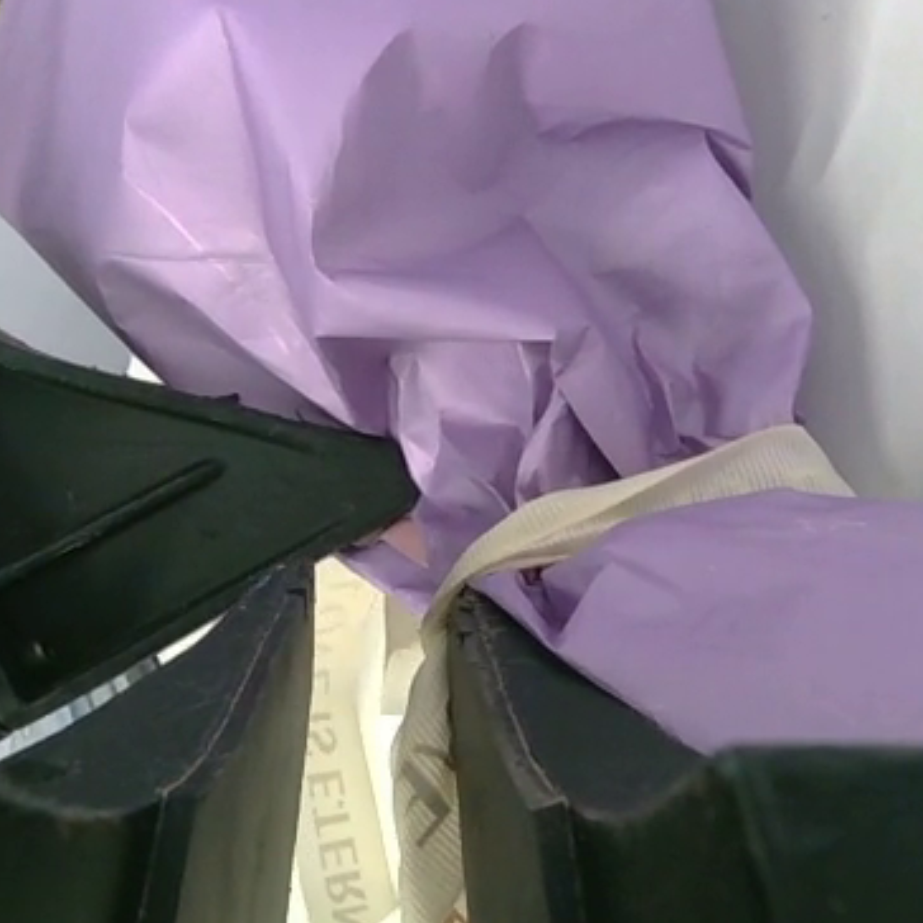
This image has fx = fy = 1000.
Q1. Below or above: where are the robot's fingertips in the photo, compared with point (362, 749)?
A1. In the photo, the robot's fingertips are above point (362, 749).

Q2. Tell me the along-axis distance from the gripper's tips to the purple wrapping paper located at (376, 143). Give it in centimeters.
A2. Something like 4.1 centimetres.

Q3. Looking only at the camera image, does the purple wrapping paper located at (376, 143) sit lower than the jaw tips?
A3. No.

